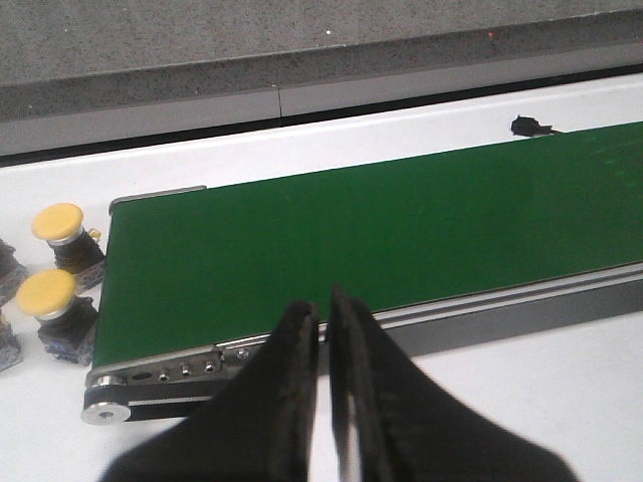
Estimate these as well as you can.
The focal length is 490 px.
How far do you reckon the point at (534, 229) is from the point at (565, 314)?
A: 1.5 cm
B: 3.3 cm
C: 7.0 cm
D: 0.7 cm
C
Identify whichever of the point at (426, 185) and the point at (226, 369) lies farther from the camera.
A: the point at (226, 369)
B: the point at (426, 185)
B
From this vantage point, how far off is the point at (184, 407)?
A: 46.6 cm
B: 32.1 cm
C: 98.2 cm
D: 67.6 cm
B
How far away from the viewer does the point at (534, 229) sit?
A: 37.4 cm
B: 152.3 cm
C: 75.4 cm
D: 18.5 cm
A
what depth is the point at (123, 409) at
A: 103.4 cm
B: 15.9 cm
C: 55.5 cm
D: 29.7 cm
D
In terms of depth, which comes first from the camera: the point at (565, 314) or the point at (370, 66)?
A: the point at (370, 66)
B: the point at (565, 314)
B
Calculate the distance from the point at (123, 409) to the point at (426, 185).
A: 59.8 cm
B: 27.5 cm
B
